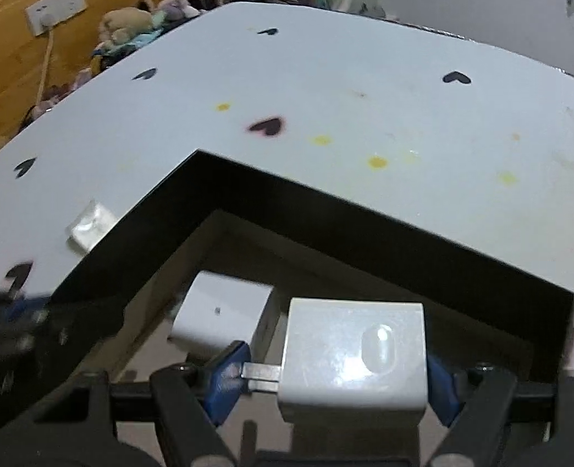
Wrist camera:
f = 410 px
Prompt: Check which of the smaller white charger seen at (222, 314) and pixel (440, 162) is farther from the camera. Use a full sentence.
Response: For the smaller white charger seen at (222, 314) versus pixel (440, 162), the deeper object is pixel (440, 162).

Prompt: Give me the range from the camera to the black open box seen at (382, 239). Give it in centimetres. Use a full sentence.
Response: The black open box seen at (382, 239) has a depth from the camera of 17.4 cm.

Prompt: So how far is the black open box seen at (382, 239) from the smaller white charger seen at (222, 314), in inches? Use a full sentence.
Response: The black open box seen at (382, 239) and the smaller white charger seen at (222, 314) sit about 3.3 in from each other.

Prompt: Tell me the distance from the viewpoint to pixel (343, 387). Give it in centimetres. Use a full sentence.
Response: Measured from the camera, pixel (343, 387) is 11.3 cm away.

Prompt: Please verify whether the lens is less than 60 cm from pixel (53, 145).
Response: Yep

